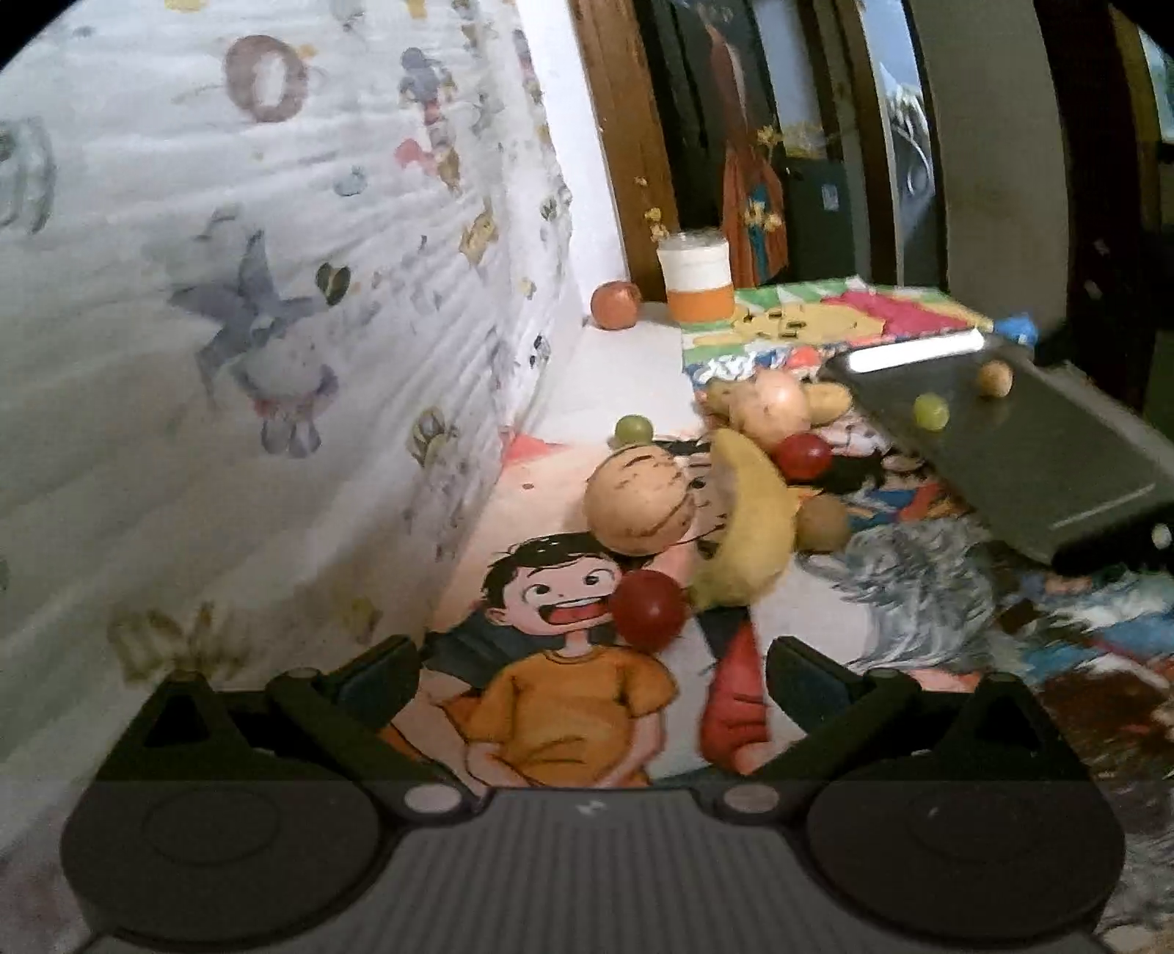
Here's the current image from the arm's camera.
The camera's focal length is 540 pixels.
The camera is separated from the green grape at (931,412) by thirty-one centimetres.
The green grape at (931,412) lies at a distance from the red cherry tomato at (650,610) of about twenty-five centimetres.
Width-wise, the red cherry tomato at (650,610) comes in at three centimetres.
